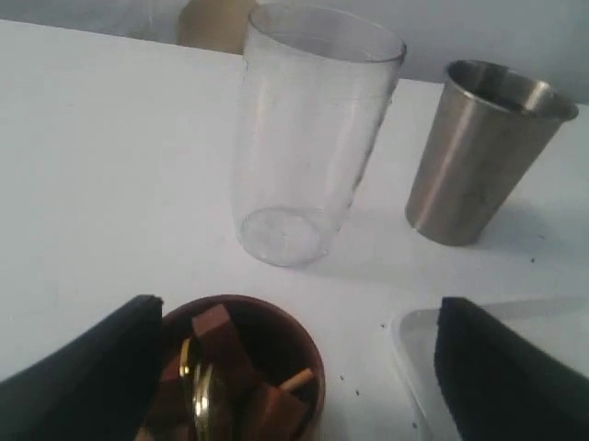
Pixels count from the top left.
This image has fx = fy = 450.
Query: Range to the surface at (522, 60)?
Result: 67.8 centimetres
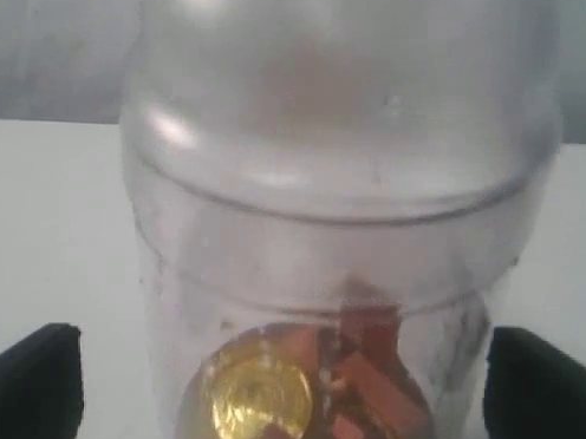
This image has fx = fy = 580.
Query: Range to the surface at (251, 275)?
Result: 33.3 centimetres
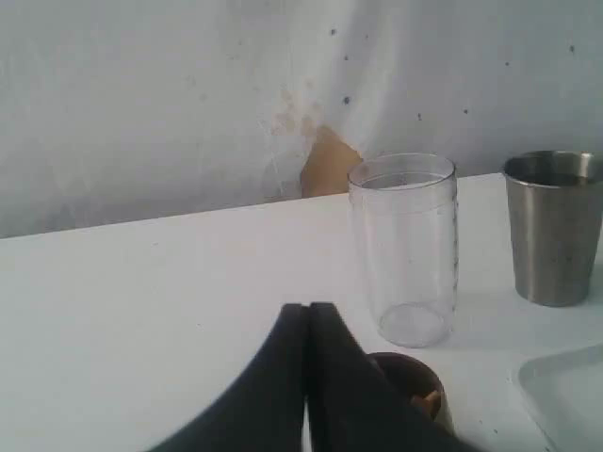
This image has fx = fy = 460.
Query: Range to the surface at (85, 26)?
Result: 70.7 centimetres
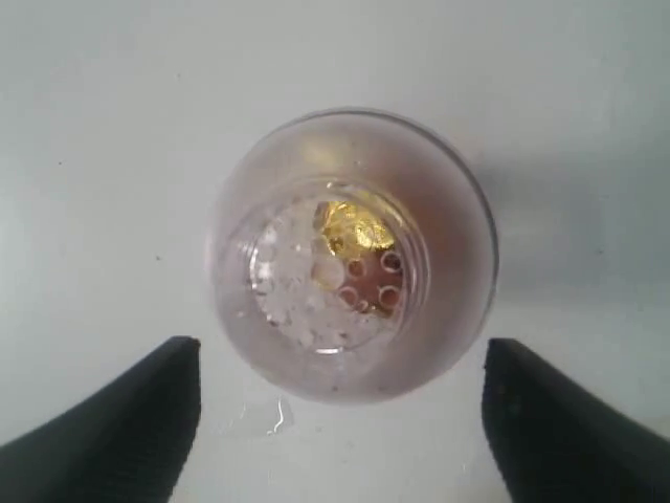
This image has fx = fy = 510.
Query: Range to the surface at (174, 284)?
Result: 34.8 centimetres
